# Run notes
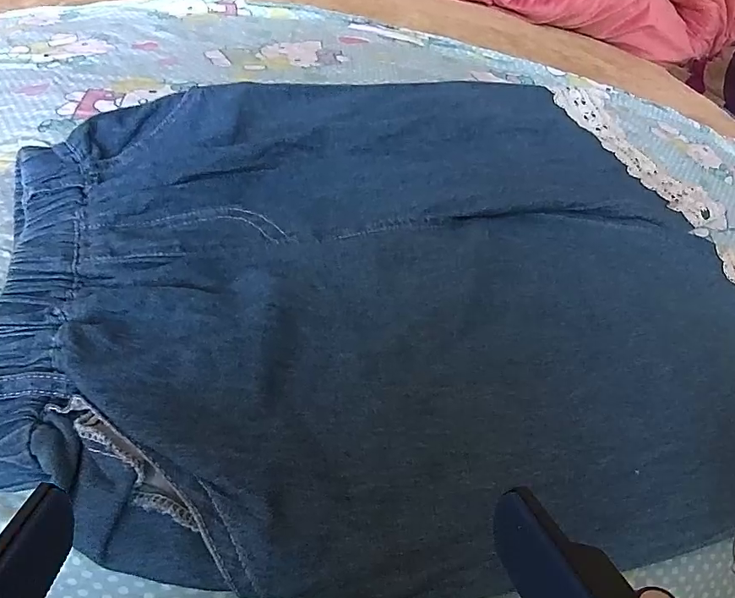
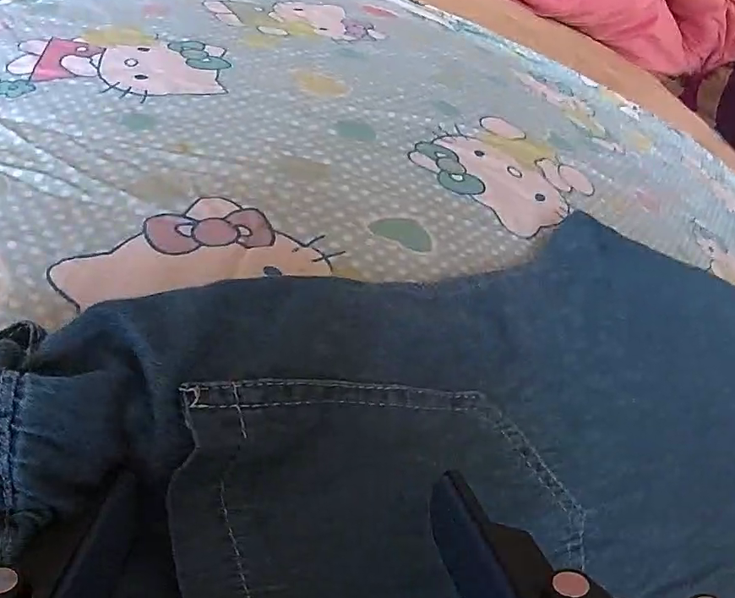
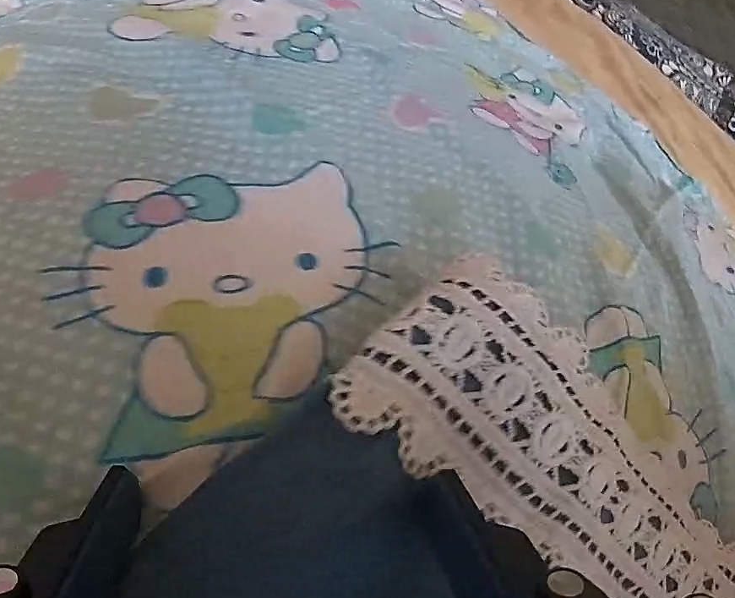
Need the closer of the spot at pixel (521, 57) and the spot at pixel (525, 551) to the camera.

Of the spot at pixel (521, 57) and the spot at pixel (525, 551), nearest the camera position is the spot at pixel (525, 551).

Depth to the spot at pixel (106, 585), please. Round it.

From where the picture was taken, the spot at pixel (106, 585) is about 0.07m away.

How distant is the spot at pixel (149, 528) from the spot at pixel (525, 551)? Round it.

Straight-line distance, the spot at pixel (525, 551) to the spot at pixel (149, 528): 0.08m.

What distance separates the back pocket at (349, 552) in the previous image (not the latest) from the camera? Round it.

The camera is separated from the back pocket at (349, 552) in the previous image (not the latest) by 0.11m.

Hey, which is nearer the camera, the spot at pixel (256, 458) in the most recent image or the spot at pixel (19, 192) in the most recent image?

The spot at pixel (256, 458) in the most recent image and the spot at pixel (19, 192) in the most recent image differ in depth, and the closer of them is the spot at pixel (256, 458) in the most recent image.

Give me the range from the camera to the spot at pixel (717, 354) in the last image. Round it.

The spot at pixel (717, 354) in the last image appears at a camera distance of 0.22m.

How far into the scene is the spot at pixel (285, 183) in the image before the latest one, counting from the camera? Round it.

The z-distance from the camera to the spot at pixel (285, 183) in the image before the latest one is 0.21m.

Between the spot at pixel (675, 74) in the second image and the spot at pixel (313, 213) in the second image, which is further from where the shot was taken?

As for the spot at pixel (313, 213) in the second image and the spot at pixel (675, 74) in the second image, the farther away is the spot at pixel (675, 74) in the second image.

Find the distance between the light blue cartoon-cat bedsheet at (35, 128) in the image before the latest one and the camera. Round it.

In camera coordinates, the light blue cartoon-cat bedsheet at (35, 128) in the image before the latest one has a depth of 0.18m.

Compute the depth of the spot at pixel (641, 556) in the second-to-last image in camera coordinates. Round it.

Seen from the camera, the spot at pixel (641, 556) in the second-to-last image lies at a depth of 0.15m.

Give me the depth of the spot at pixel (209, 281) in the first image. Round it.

The range from the camera to the spot at pixel (209, 281) in the first image is 0.21m.

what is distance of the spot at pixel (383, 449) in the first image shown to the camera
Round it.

The spot at pixel (383, 449) in the first image shown is at a depth of 0.18m.

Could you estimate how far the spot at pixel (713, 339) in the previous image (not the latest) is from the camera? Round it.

The depth of the spot at pixel (713, 339) in the previous image (not the latest) is 0.25m.

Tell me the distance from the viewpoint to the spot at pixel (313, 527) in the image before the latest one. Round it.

The distance between the lens and the spot at pixel (313, 527) in the image before the latest one is 0.11m.

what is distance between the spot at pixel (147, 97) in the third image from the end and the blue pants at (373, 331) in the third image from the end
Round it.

Measured in 3D, the distance from the spot at pixel (147, 97) in the third image from the end to the blue pants at (373, 331) in the third image from the end is 0.28m.

